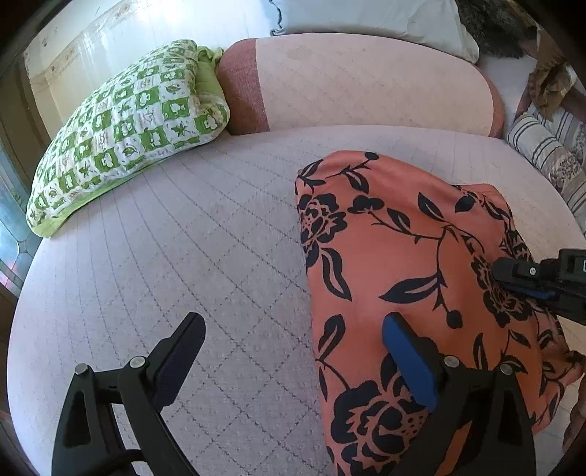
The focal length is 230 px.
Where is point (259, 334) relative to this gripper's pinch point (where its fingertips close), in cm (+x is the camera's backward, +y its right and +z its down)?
(-3.4, -2.4, 2.9)

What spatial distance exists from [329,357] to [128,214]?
0.342 m

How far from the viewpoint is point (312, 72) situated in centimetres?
34.7

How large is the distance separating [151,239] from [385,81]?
52.7 centimetres

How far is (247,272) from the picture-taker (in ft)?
0.655

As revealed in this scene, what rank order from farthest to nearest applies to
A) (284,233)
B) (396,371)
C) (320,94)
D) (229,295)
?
(320,94) → (284,233) → (229,295) → (396,371)

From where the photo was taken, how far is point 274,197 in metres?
0.260

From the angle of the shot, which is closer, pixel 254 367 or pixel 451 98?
pixel 254 367

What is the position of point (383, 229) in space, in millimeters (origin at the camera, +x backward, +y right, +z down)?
(-137, 59, -15)

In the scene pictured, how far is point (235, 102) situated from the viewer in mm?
386

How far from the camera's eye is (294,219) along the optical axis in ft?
0.770

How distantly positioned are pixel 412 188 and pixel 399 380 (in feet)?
0.488

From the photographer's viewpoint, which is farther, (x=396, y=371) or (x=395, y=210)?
(x=395, y=210)

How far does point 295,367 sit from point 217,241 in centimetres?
14.7

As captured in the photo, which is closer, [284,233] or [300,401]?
[300,401]

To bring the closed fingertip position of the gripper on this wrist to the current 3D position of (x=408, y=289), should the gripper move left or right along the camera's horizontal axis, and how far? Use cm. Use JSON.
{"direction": "right", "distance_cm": 6.3}

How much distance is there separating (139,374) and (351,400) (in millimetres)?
98

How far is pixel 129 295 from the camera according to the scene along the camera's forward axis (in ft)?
0.630

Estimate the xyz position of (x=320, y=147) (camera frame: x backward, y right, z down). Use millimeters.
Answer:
(-331, 45, -168)

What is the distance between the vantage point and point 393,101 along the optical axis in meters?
0.378

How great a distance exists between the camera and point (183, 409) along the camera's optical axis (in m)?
0.126

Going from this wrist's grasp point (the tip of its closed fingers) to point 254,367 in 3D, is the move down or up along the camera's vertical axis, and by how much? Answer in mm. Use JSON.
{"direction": "down", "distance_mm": 50}

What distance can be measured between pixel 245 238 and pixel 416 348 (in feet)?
0.610

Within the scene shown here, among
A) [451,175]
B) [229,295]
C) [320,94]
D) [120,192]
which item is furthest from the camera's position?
[320,94]

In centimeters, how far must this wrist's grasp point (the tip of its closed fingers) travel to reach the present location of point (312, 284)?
2.6

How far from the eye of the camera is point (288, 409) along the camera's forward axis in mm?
128

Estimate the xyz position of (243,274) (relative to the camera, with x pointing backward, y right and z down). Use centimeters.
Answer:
(-19.9, -4.4, 2.0)
